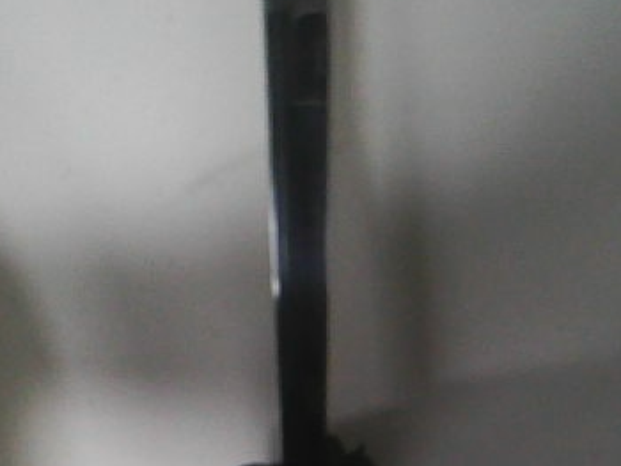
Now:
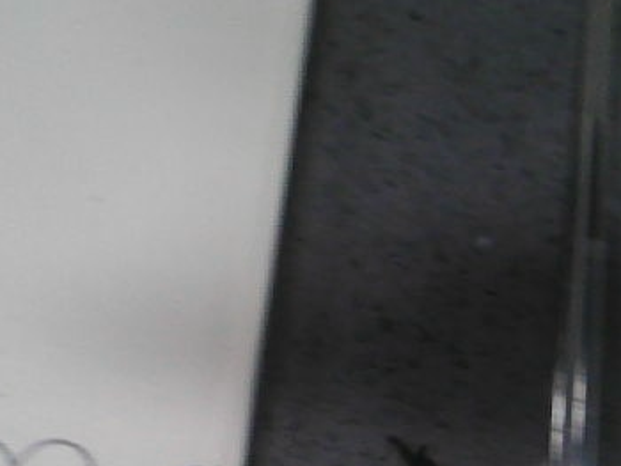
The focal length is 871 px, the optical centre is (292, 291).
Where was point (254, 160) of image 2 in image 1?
out of view
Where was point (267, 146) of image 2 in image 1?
out of view
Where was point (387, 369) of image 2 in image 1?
out of view
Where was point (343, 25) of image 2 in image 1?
out of view
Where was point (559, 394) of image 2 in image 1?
out of view
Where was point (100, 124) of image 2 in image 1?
out of view
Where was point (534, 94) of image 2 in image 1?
out of view
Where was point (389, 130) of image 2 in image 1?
out of view
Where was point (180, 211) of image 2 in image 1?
out of view
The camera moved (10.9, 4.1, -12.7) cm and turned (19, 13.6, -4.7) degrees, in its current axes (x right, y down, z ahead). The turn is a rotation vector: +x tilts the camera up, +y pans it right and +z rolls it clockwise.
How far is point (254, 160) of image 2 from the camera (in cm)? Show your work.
Same point in image 1: out of view, so can't triangulate
Depth ~ 24.3 cm
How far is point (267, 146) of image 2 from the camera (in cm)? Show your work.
Same point in image 1: out of view, so can't triangulate
Depth ~ 24.0 cm
